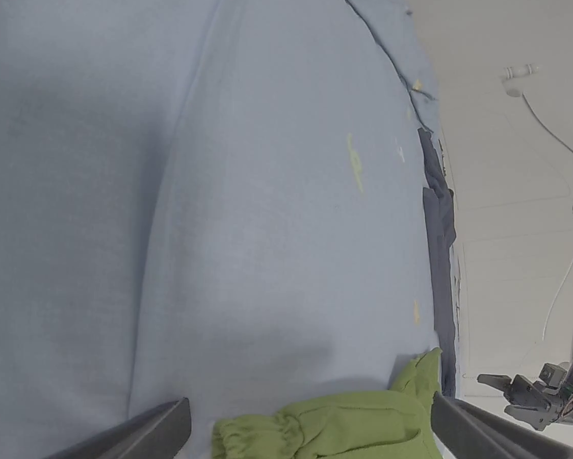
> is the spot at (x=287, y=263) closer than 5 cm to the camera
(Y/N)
N
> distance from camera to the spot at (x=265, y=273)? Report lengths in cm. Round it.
roughly 11 cm
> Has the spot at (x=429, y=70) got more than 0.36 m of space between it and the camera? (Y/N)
Y
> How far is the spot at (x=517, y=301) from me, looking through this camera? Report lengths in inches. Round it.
roughly 29 in
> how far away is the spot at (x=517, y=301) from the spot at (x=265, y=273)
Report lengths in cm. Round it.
roughly 107 cm
